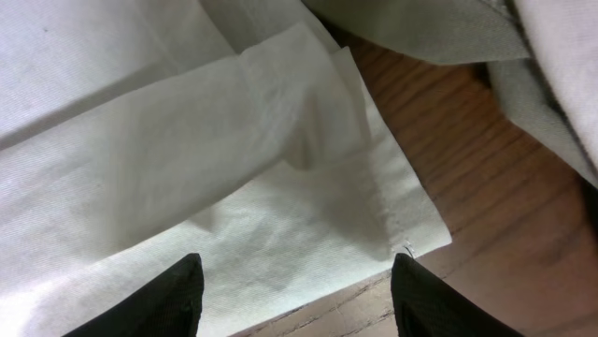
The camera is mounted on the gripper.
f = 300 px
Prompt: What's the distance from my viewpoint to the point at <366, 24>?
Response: I'd estimate 3 in.

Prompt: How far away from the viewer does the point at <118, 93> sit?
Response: The depth is 4 in.

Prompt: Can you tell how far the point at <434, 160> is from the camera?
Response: About 4 in.

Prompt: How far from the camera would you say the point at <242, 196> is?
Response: The point at <242, 196> sits about 4 in away.

